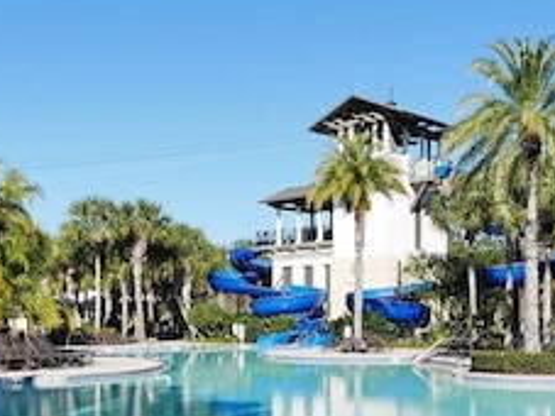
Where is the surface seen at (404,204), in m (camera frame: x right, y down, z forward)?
(7.21, -0.14, 49.18)

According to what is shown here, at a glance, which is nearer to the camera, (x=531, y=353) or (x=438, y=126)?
(x=531, y=353)

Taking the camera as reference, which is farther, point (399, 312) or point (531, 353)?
point (399, 312)

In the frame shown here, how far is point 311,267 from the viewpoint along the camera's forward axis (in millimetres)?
51057

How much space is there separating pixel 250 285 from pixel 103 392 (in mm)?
30701

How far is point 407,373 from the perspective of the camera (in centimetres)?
2606

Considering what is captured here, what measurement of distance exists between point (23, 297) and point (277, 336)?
15415 mm

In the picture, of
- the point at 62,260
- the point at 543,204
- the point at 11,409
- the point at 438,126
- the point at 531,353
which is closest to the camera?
the point at 11,409

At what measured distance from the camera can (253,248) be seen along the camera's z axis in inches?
2243

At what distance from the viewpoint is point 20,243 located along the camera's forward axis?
2601 centimetres

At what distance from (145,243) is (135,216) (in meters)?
1.49

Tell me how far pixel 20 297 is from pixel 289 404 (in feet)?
38.6

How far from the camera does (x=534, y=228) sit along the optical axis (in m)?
24.0

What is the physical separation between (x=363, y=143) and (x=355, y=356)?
9143mm

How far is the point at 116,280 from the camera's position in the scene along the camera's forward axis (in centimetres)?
4356

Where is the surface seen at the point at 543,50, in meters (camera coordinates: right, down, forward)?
(7.11, -4.15, 23.58)

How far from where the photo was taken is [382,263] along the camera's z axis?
48.4 m

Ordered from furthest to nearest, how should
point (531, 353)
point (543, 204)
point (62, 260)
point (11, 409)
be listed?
point (62, 260)
point (543, 204)
point (531, 353)
point (11, 409)

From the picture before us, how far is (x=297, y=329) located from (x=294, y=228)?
47.5ft

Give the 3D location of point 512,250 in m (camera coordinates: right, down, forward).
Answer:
(9.43, 1.76, 34.67)

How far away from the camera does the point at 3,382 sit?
21.6 meters

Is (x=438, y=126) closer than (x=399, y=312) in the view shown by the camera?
No

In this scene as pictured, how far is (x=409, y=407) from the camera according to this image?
1753cm
